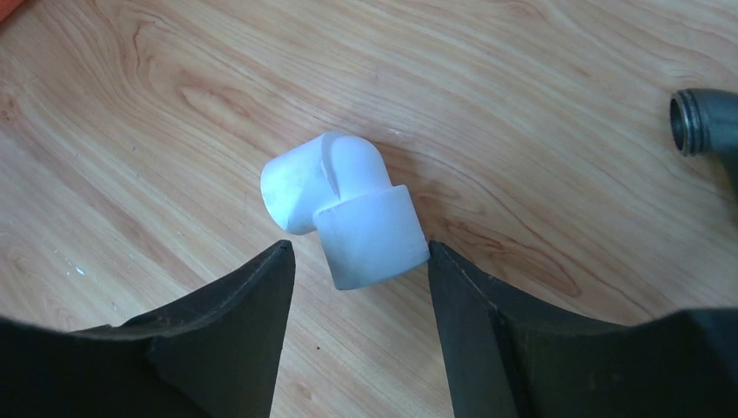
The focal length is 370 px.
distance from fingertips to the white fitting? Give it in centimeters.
approx. 3.1 cm

